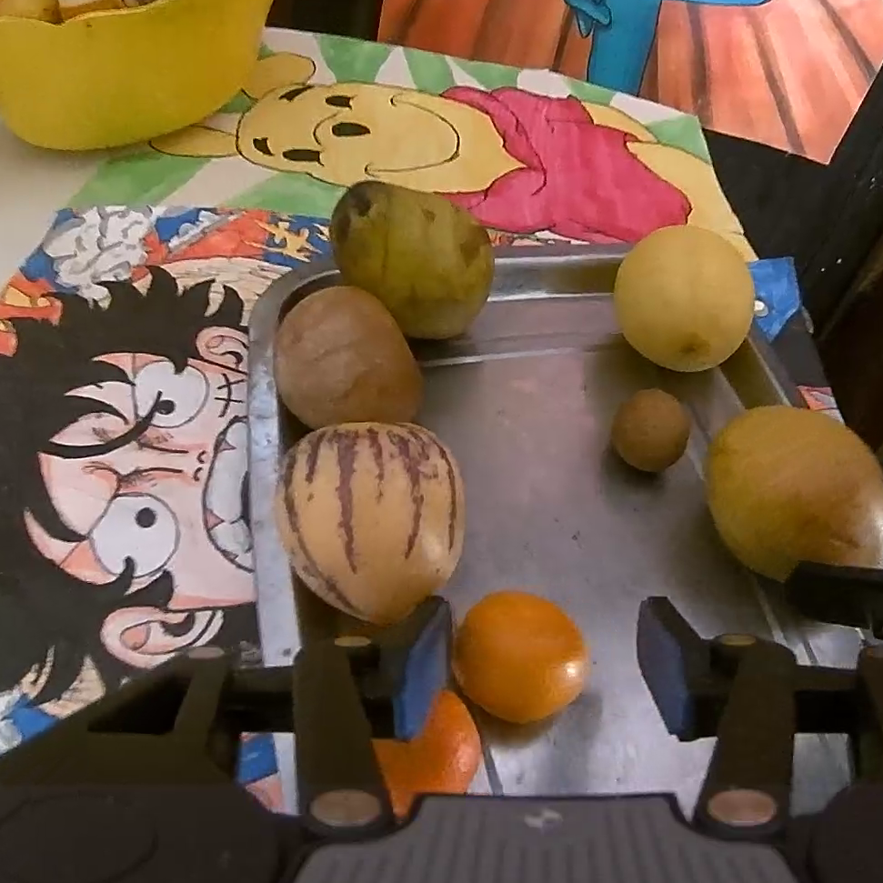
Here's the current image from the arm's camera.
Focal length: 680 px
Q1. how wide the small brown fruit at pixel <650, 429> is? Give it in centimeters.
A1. 3 centimeters

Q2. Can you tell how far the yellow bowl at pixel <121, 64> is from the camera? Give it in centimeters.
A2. 24 centimeters

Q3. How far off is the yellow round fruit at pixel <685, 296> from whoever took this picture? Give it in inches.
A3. 9 inches

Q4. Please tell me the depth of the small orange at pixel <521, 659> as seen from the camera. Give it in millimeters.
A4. 158 millimeters

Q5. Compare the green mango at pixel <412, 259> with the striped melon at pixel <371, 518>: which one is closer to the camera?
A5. The striped melon

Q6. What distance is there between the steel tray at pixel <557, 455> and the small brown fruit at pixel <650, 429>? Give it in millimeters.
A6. 34 millimeters

